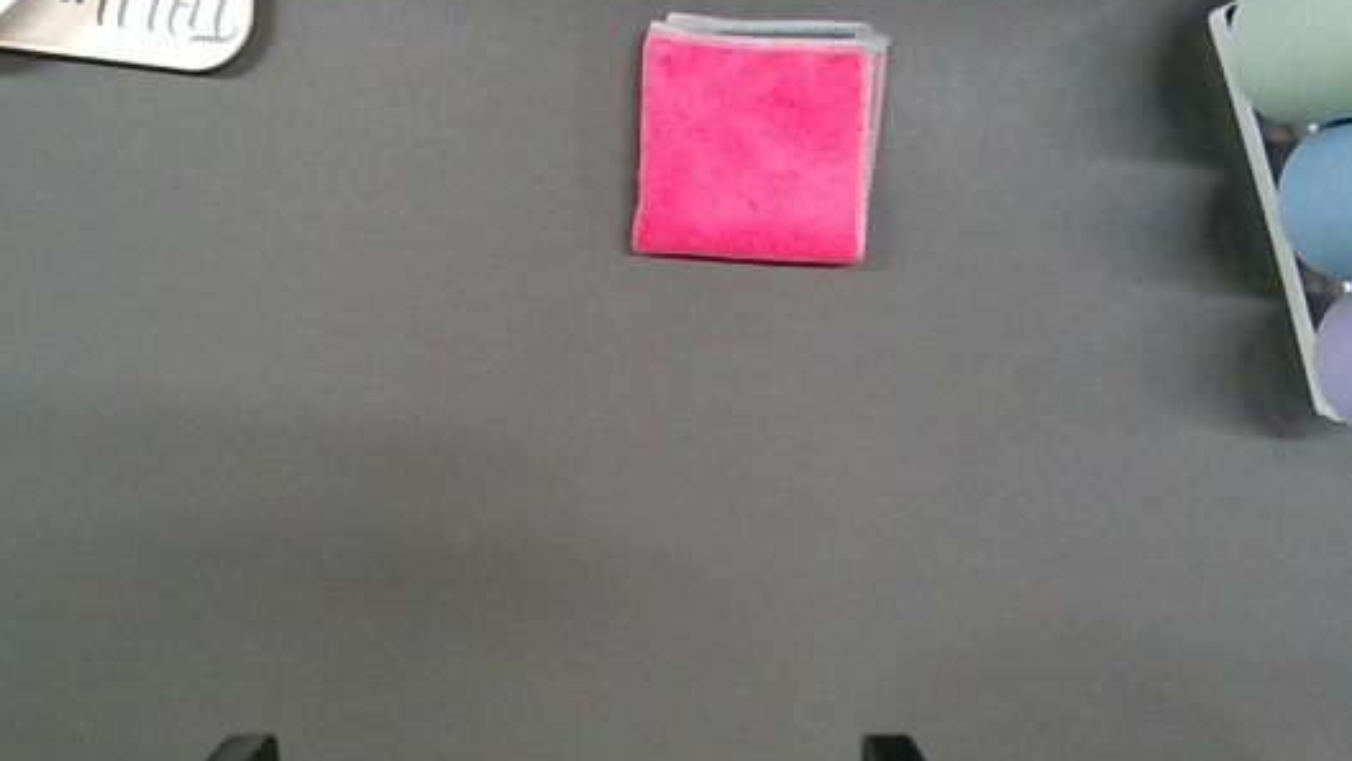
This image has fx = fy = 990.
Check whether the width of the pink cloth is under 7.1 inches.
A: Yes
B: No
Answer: A
